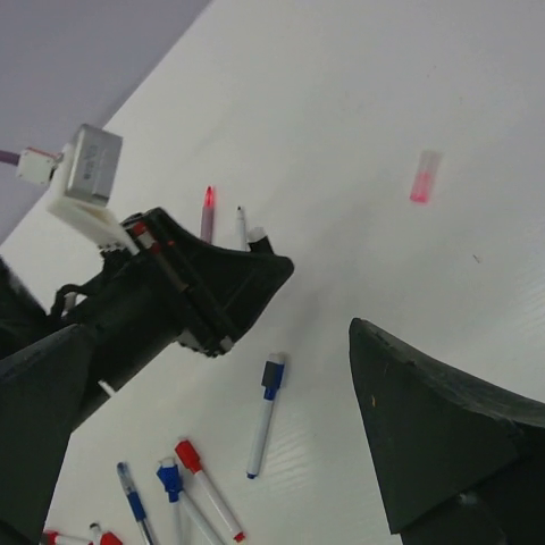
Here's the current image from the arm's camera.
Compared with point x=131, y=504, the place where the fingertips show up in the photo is higher.
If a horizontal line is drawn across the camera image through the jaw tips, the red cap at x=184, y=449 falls below it.
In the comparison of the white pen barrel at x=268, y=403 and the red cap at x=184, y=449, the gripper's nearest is the white pen barrel.
